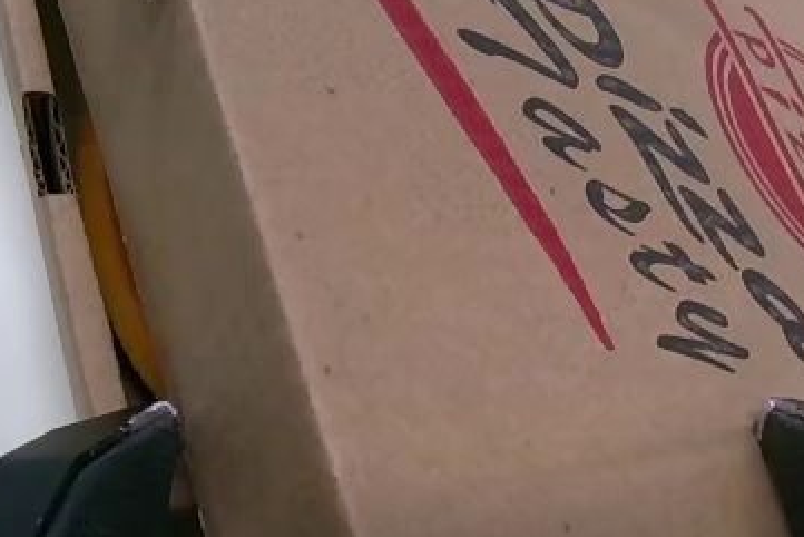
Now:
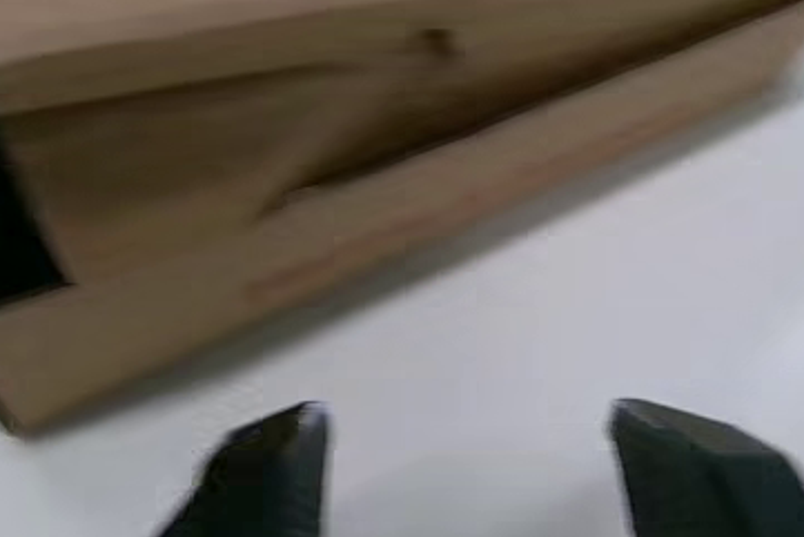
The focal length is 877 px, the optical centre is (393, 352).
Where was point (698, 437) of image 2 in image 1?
on the gripper
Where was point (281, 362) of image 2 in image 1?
out of view
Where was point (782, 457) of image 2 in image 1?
on the gripper
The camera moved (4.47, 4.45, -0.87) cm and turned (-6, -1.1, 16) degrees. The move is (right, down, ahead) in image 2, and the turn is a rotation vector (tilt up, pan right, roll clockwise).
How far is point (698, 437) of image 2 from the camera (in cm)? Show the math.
In image 1: it moves with the camera, so can't triangulate
Depth ≈ 8.4 cm
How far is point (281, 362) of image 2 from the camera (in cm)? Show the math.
In image 1: out of view, so can't triangulate
Depth ≈ 15.5 cm
